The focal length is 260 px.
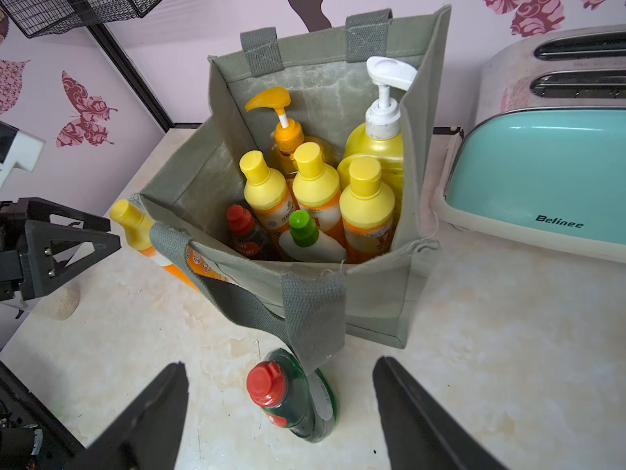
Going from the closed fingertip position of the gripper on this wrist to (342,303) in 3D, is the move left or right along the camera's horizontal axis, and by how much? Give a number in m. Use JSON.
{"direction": "right", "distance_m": 0.028}

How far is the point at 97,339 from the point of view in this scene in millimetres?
488

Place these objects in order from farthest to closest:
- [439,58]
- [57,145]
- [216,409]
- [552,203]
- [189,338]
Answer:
[57,145] > [189,338] > [216,409] > [552,203] > [439,58]

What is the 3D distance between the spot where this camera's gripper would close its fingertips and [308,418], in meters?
0.193

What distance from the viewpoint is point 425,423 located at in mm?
70

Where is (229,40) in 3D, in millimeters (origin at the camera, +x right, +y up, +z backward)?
(-193, 416, -572)

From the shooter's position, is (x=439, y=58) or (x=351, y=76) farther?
(x=351, y=76)

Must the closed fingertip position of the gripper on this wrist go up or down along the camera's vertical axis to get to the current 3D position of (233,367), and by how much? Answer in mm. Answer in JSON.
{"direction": "down", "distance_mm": 151}

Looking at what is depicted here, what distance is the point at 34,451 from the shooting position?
0.388 metres

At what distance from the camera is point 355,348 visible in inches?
15.85

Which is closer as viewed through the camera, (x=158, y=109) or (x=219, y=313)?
(x=219, y=313)

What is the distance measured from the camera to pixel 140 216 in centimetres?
31.1

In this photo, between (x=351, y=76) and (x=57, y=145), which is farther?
(x=57, y=145)

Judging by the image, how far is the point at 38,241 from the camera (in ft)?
0.698

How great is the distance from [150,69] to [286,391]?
864mm

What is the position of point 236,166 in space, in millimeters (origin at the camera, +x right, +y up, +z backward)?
(-95, 78, -309)

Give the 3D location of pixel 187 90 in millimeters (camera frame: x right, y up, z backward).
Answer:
(-368, 394, -718)

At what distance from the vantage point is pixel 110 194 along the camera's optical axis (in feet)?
2.401

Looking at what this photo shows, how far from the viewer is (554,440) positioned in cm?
32.7

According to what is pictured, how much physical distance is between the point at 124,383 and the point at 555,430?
0.607 m

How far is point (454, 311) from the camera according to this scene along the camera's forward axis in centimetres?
40.4

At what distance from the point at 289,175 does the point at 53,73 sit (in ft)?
2.275

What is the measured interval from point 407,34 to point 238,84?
19.0 centimetres

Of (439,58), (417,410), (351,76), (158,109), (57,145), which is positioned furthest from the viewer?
(158,109)

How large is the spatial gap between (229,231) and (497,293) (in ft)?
1.243

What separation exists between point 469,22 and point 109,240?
616 millimetres

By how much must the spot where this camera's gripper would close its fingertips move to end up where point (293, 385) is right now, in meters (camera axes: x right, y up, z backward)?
(-0.007, -0.074, -0.135)
